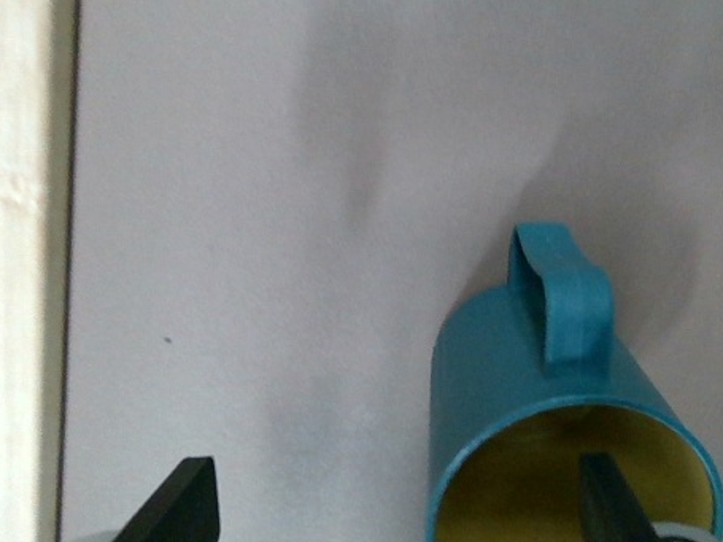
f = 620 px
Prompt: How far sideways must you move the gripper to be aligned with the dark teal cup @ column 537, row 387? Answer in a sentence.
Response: Compared with the fingertips, the dark teal cup @ column 537, row 387 sits off to the side by 3.7 cm to the right.

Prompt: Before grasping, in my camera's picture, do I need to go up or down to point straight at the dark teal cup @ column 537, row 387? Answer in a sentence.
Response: To face the dark teal cup @ column 537, row 387 head-on, the arm should shift in its camera frame up.

